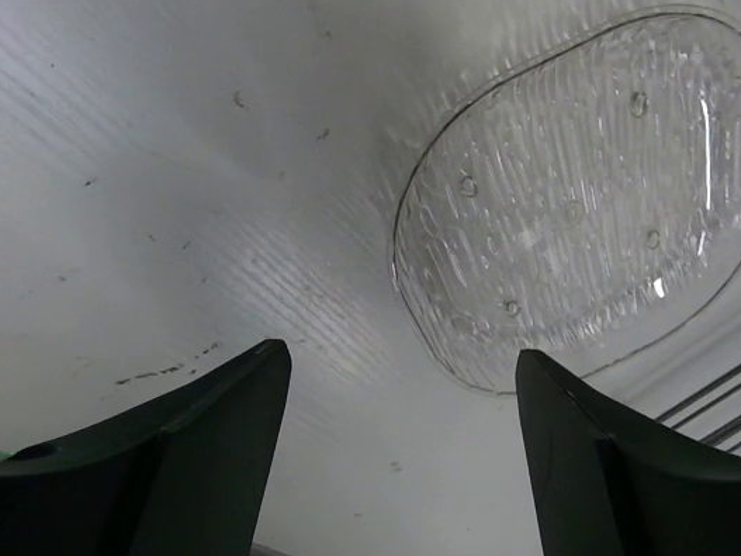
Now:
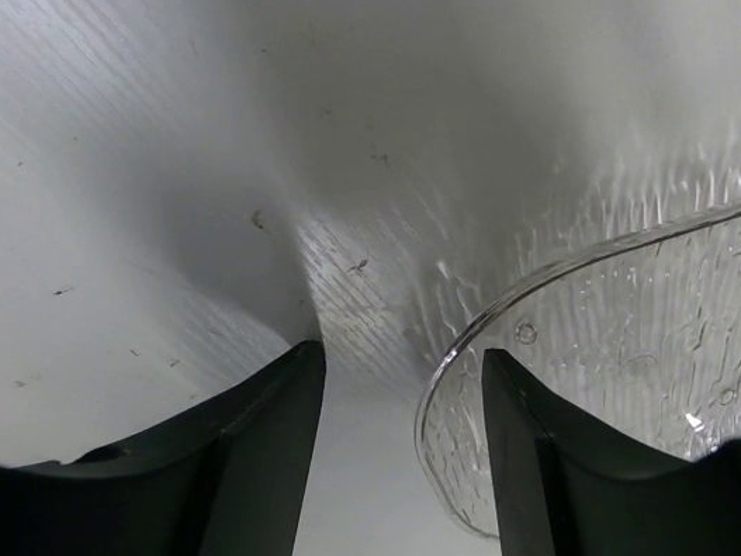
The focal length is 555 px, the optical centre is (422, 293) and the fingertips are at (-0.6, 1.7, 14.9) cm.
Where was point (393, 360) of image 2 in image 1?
[364, 226]
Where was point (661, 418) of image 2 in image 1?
[604, 271]
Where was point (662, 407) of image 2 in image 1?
[602, 257]
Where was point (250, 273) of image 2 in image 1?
[239, 151]
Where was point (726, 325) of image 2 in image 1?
[634, 169]
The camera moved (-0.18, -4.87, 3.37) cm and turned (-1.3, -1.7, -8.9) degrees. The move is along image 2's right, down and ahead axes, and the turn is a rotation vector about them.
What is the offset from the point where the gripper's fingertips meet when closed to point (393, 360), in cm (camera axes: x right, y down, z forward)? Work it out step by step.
In image 1: (364, 226)
Lens distortion: small
With the camera's turn undone = (364, 226) rotated by (1.3, 1.7, 8.9) degrees = (392, 207)
Parallax in y = 207 - 360 = -153 px
Pixels from centre = 207 - 293 = -86 px
Depth = (focal length * move down - pixels from centre * move ahead) / parallax = (555 * (-4.87) - (-86) * 3.37) / (-153) = (-2702.85 - (-289.82)) / (-153) = -2413.03 / (-153) = 15.8 cm
Right of the camera = (x - centre x) * depth / focal length = (393 - 422) * 15.8 / 555 = -0.8 cm
Down from the camera = (y - centre y) * depth / focal length = (360 - 293) * 15.8 / 555 = 1.9 cm
Offset = (right, down, depth) - fingertips = (-0.8, 1.9, 15.8) - (-0.6, 1.7, 14.9) = (-0.2, 0.2, 0.9) cm
Between the fingers? yes
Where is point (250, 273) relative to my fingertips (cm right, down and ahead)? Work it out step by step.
In image 1: (239, 151)
Lens distortion: small
With the camera's turn undone = (239, 151) rotated by (1.3, 1.7, 8.9) degrees = (281, 113)
Parallax in y = 113 - 273 = -160 px
Pixels from centre = 113 - 293 = -180 px
Depth = (focal length * move down - pixels from centre * move ahead) / parallax = (555 * (-4.87) - (-180) * 3.37) / (-160) = (-2702.85 - (-606.6)) / (-160) = -2096.25 / (-160) = 13.1 cm
Right of the camera = (x - centre x) * depth / focal length = (250 - 422) * 13.1 / 555 = -4.1 cm
Down from the camera = (y - centre y) * depth / focal length = (273 - 293) * 13.1 / 555 = -0.5 cm
Offset = (right, down, depth) - fingertips = (-4.1, -0.5, 13.1) - (-0.6, 1.7, 14.9) = (-3.5, -2.2, -1.8) cm
Between the fingers? no
